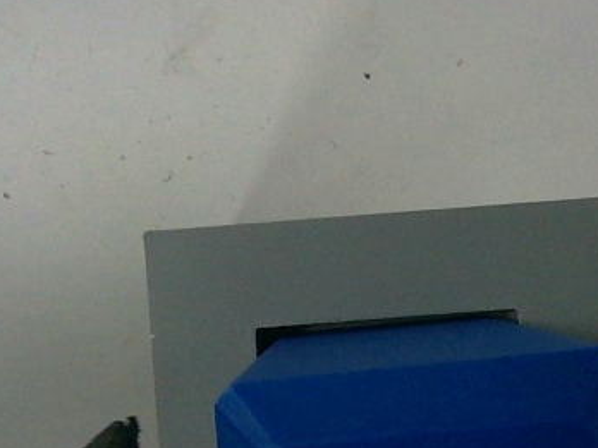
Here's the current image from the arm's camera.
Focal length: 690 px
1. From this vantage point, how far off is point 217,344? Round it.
Its depth is about 13 cm.
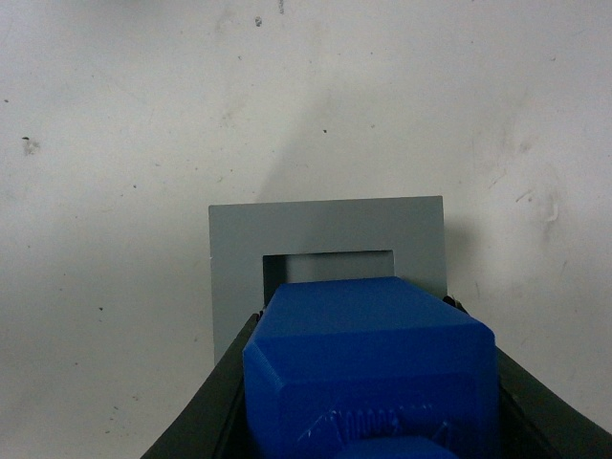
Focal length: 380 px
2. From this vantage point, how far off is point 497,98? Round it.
Its depth is about 23 cm.
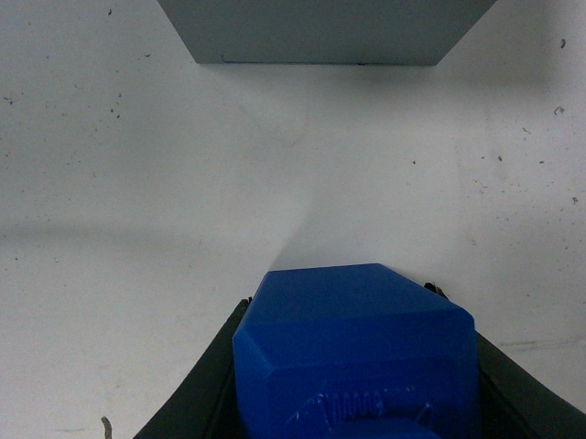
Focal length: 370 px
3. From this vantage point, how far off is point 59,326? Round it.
Its depth is about 13 cm.
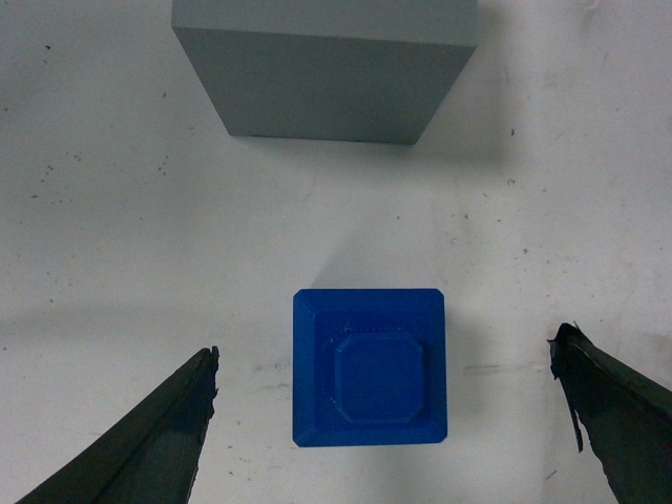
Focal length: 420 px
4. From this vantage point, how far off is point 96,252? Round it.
Its depth is about 18 cm.
